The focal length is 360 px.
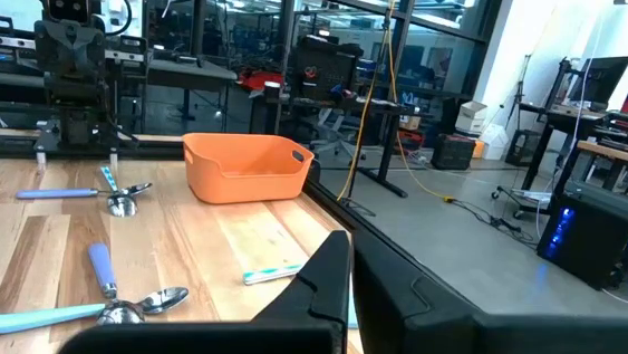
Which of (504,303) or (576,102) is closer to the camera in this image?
(504,303)

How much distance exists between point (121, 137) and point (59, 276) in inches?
16.83

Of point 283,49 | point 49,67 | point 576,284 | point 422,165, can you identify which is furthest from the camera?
point 422,165

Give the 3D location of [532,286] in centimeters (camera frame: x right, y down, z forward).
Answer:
(135.2, 67.6, 219.3)

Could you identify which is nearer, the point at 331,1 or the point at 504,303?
the point at 504,303

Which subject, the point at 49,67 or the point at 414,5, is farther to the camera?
the point at 414,5

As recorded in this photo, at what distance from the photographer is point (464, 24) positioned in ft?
16.046

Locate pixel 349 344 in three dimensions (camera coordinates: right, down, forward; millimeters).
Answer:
(33, 154, 329)

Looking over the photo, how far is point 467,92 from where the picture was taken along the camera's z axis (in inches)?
209.43

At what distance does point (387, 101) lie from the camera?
122.03 inches

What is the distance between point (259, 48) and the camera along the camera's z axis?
3615mm

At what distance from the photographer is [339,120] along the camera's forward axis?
4084 millimetres

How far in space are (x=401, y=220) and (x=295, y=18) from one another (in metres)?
2.307

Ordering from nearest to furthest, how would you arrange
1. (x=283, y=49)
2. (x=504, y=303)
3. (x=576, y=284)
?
(x=504, y=303) → (x=576, y=284) → (x=283, y=49)

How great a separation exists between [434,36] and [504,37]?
91.4 cm

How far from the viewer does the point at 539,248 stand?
2659 mm

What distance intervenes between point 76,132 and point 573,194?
2875mm

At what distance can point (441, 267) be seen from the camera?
224.4 cm

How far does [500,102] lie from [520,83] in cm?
34.0

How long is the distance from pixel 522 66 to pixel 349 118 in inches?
103.56

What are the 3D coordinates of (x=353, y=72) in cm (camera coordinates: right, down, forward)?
(27.9, -74.8, 259.2)

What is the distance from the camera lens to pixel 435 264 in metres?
2.261

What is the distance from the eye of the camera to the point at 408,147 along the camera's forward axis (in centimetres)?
468.2
